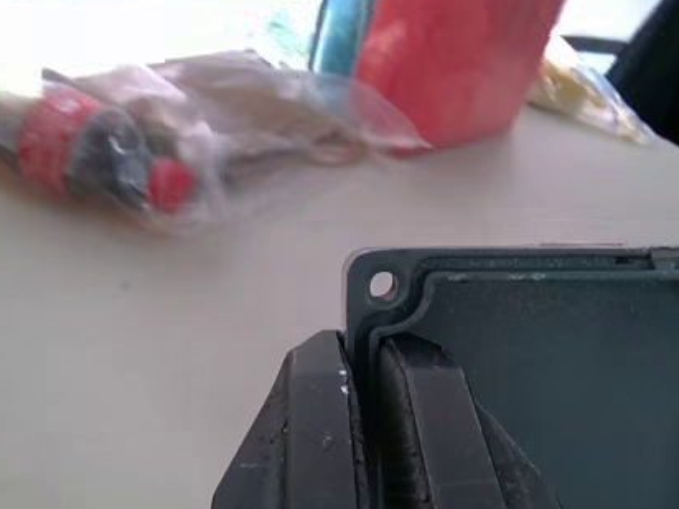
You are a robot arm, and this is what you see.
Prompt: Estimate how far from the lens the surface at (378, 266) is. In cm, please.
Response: 9.1 cm

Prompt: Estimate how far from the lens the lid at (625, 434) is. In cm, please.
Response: 10.7 cm

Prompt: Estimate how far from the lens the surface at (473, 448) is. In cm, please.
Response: 6.7 cm

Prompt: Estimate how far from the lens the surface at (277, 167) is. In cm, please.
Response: 46.6 cm

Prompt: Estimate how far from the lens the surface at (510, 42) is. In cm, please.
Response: 53.5 cm

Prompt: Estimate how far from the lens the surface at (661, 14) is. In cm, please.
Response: 105.4 cm

